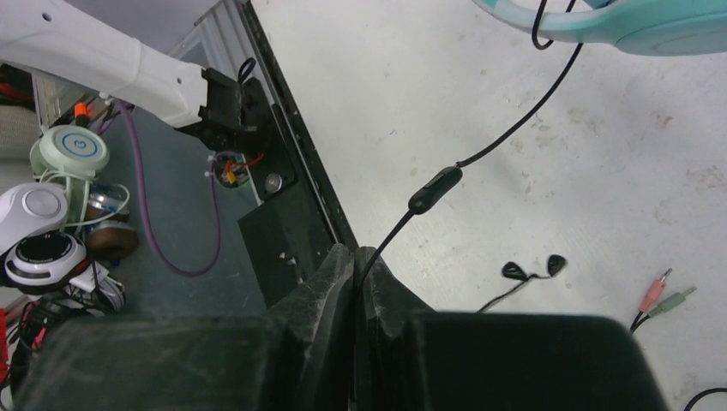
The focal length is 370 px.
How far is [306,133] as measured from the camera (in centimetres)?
54.9

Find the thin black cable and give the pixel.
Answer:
[514,128]

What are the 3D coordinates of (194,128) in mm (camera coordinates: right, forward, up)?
(-202, 449, 93)

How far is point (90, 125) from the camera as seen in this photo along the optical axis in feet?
2.603

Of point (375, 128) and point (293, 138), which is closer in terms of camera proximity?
point (375, 128)

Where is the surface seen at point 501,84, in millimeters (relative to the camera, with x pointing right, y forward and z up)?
(166, 435, 142)

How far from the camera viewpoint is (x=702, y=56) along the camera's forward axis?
1.166ft

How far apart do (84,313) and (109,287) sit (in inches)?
2.10

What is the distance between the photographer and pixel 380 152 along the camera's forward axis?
492mm

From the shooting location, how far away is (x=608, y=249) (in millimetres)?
367

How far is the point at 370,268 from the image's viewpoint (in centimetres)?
11.3

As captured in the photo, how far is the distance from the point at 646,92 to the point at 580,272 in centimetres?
19.4

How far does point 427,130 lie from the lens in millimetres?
467

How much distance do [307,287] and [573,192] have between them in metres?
0.377

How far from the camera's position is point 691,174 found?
13.66 inches

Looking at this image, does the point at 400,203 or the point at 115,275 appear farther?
the point at 115,275

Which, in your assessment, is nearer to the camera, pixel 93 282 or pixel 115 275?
pixel 93 282

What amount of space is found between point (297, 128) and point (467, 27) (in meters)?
0.270
